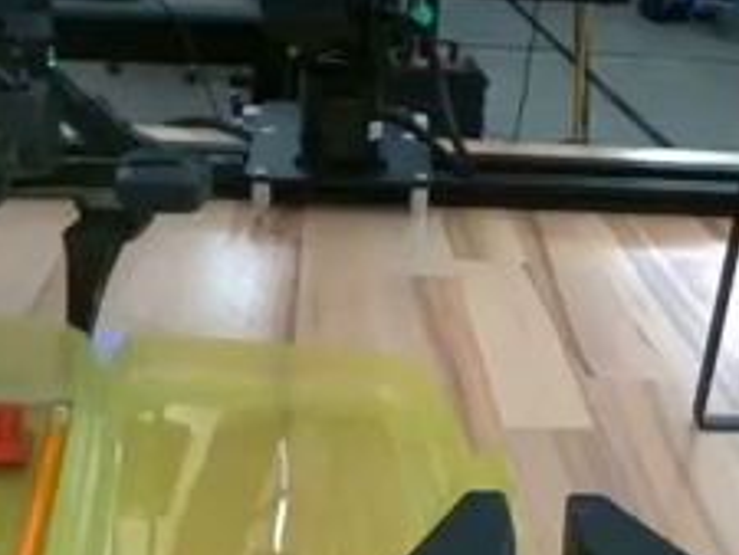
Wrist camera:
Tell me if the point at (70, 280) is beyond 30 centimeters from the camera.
Yes.
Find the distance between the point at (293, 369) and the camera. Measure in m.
0.482 meters.
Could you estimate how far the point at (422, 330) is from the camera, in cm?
56.8 centimeters.
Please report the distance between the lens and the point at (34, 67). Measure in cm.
45.4 centimeters.
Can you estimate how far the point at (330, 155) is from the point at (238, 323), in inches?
8.7 inches.
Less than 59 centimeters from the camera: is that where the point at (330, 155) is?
No.
